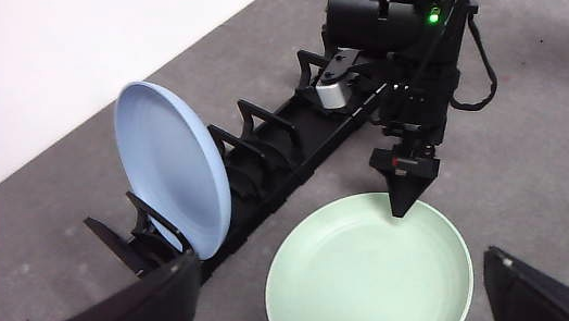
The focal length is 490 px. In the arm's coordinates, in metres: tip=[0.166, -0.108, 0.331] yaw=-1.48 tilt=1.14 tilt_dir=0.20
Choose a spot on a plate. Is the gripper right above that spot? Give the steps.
Plate: pixel (369, 289)
Where the gripper would land: below the image
Offset right in the image ≈ -0.053 m
Offset up in the image ≈ 0.182 m
Image right, in the arm's axes = (cos(yaw), sin(yaw)) = (cos(-1.48), sin(-1.48)) = (0.091, -0.996)
Image up, in the arm's axes = (-sin(yaw), cos(yaw)) = (0.996, 0.091)
Move = offset right × image right + offset up × image up = -0.053 × (0.091, -0.996) + 0.182 × (0.996, 0.091) = (0.176, 0.069) m
New position = tip + move = (0.166, -0.108) + (0.176, 0.069) = (0.342, -0.039) m
Distance to move = √(0.176² + 0.069²) = 0.189 m
Lined up (within 0.02 m)? 0.189 ≥ 0.02, so no
